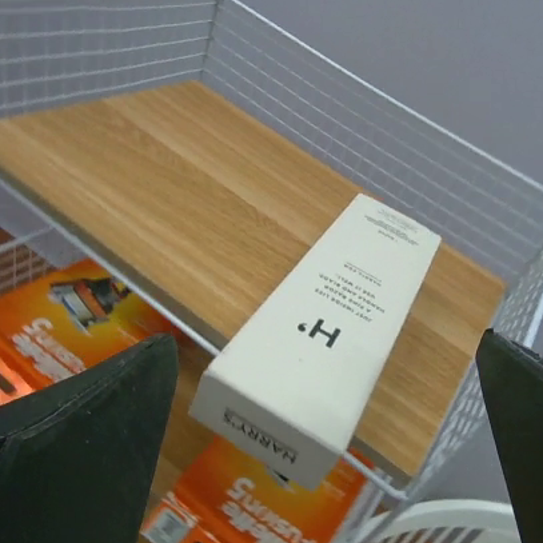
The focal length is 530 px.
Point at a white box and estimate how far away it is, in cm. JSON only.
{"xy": [286, 391], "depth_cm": 18.8}
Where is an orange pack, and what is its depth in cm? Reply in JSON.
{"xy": [75, 318], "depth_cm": 38.9}
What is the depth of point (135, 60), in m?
0.354
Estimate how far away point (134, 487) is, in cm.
11.7
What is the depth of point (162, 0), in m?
0.343
